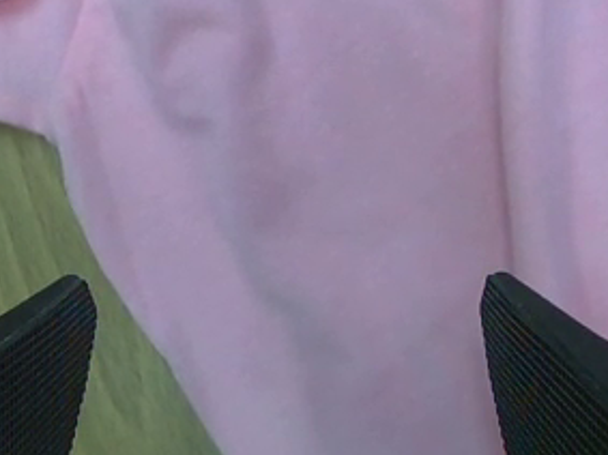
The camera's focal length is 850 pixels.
### Measure the straight-line distance from the surface at column 263, row 363 to the surface at column 33, row 219. Measure in cm. Roughly is fine. Say it as you would aloud.
eight centimetres

### Find the depth of the surface at column 263, row 363. Measure in cm. Roughly is fine. Say it as you would aloud.
twenty-three centimetres

### The surface at column 587, row 69 — depth? Measure in cm. Roughly is fine. Say it as you would aloud.
twenty-one centimetres

### how about the surface at column 33, row 219, is it farther than 38 centimetres from the camera
no

